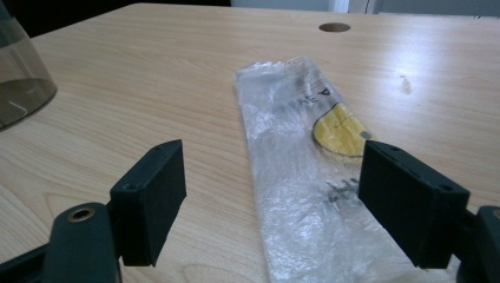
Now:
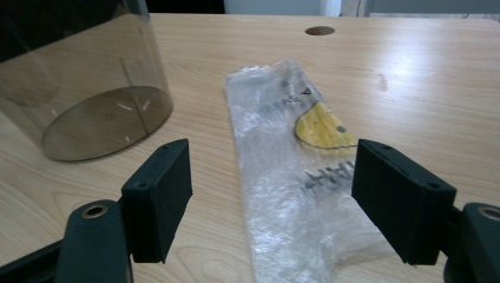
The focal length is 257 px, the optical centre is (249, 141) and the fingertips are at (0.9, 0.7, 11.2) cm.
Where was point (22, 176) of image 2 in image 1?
[14, 175]
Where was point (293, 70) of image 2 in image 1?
[308, 67]
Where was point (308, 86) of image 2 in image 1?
[326, 86]
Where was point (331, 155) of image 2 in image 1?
[356, 164]
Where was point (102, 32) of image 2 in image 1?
[105, 21]
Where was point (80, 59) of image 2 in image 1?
[82, 49]
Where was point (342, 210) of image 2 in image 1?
[374, 231]
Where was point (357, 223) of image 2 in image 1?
[392, 247]
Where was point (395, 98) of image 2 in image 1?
[422, 102]
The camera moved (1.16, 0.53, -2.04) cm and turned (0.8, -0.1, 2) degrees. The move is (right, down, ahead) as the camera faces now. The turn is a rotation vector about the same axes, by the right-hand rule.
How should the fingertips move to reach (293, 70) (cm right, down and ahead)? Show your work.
Match in image 1: (308, 67)
Lens distortion: small
Corrected for the turn = (308, 67) rotated by (-0.8, 0.1, -2) degrees = (306, 69)
Parallax in x = 306 − 293 = 13 px
Pixels from centre = 306 − 249 = 57 px
Depth = (focal length × move right − pixels from centre × move ahead) ÷ parallax = (257 × 1.16 − 57 × (-2.04)) ÷ 13 = (298.12 − (-116.28)) ÷ 13 = 414.4 ÷ 13 = 31.9 cm
Right of the camera = (x − centre x) × depth ÷ focal length = (293 − 249) × 31.9 ÷ 257 = 5.5 cm
Down from the camera = (y − centre y) × depth ÷ focal length = (70 − 141) × 31.9 ÷ 257 = -8.8 cm
Offset = (right, down, depth) − fingertips = (5.5, -8.8, 31.9) − (0.9, 0.7, 11.2) = (4.6, -9.5, 20.7) cm
Would the fingertips close on that exact spot? no
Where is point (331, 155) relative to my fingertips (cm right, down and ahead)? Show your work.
Match in image 1: (356, 164)
Lens distortion: small
Corrected for the turn = (356, 164) rotated by (-0.8, 0.1, -2) degrees = (357, 164)
Parallax in x = 357 − 331 = 26 px
Pixels from centre = 357 − 249 = 108 px
Depth = (focal length × move right − pixels from centre × move ahead) ÷ parallax = (257 × 1.16 − 108 × (-2.04)) ÷ 26 = (298.12 − (-220.32)) ÷ 26 = 518.44 ÷ 26 = 19.9 cm
Right of the camera = (x − centre x) × depth ÷ focal length = (331 − 249) × 19.9 ÷ 257 = 6.3 cm
Down from the camera = (y − centre y) × depth ÷ focal length = (155 − 141) × 19.9 ÷ 257 = 1.1 cm
Offset = (right, down, depth) − fingertips = (6.3, 1.1, 19.9) − (0.9, 0.7, 11.2) = (5.4, 0.4, 8.7) cm
Would the fingertips close on that exact spot? no
